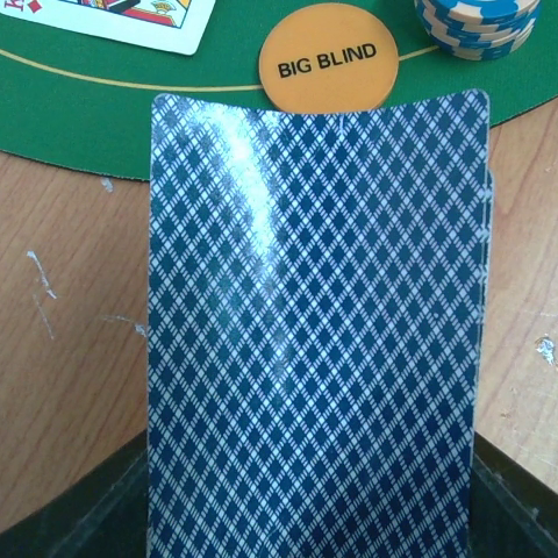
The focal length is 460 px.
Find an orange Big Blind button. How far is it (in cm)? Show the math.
Location: (329, 57)
Endpoints: (259, 58), (398, 58)
Apparent size = 398 - 259 = 139 px
Physical size: about 4.8 cm
Distance from the camera = focal length * physical size / apparent size = 460 * 4.8 / 139 = 15.9 cm
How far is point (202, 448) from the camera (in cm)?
7.4
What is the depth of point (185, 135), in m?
0.075
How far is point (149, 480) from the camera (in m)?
0.074
